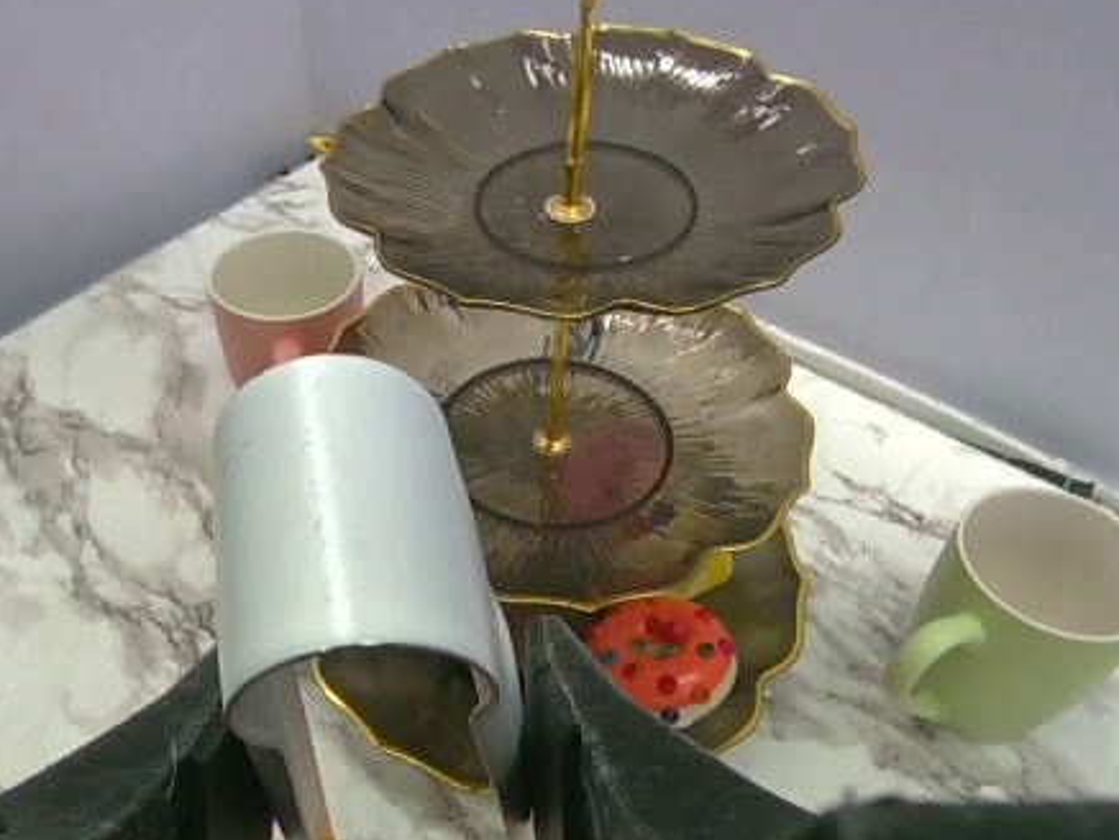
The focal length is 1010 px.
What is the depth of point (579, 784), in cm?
9.3
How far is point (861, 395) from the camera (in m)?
0.632
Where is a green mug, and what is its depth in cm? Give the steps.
Location: (1043, 595)
Opposite edges: (967, 737), (1093, 505)
Apparent size = √((1093 − 967)² + (737 − 505)²) = 264 px
Actual size ≈ 11.6 cm
Distance from the camera = focal length × actual size ÷ apparent size = 1010 × 11.6 ÷ 264 = 44.4 cm
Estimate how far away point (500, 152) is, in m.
0.363
